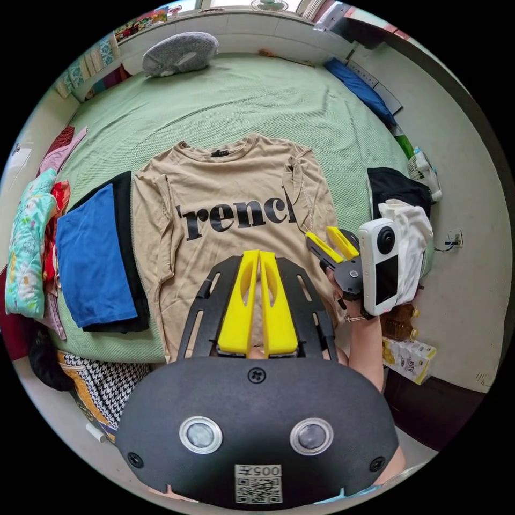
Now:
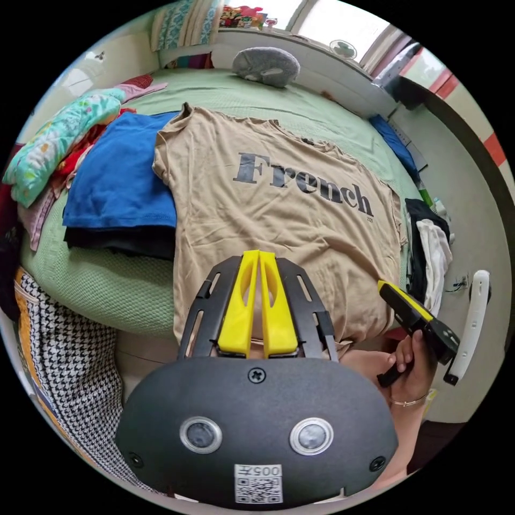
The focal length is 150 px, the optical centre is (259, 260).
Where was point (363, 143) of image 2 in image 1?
[310, 105]
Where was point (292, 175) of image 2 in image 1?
[205, 216]
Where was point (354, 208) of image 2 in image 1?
[282, 223]
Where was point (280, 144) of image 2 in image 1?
[188, 178]
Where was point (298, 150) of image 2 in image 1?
[210, 174]
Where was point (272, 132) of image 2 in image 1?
[179, 165]
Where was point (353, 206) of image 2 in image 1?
[281, 221]
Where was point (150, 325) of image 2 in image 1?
[156, 358]
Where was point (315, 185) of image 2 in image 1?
[232, 216]
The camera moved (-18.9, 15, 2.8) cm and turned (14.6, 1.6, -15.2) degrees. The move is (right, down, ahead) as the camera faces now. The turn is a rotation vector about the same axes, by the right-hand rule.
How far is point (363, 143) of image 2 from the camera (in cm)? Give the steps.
Same point in image 1: (310, 105)
Lens distortion: too large to triangulate
Estimated depth ≈ 51.5 cm
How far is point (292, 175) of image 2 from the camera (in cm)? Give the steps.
Same point in image 1: (205, 216)
Lens distortion: too large to triangulate
Estimated depth ≈ 30.9 cm
